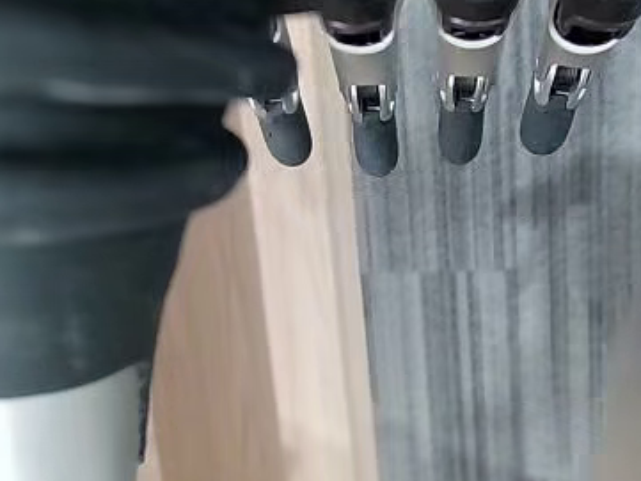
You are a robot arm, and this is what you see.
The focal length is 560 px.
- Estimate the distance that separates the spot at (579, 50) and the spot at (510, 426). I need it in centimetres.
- 58.9 cm
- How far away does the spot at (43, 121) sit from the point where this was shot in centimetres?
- 4.6 cm
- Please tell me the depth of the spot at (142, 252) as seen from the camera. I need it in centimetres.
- 5.7 cm
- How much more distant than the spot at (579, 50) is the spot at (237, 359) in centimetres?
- 61.0 cm
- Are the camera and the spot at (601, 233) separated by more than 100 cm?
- Nope
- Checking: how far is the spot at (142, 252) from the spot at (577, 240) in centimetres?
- 58.9 cm
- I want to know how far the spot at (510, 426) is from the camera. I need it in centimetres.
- 63.1 cm
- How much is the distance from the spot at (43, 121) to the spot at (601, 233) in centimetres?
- 60.0 cm
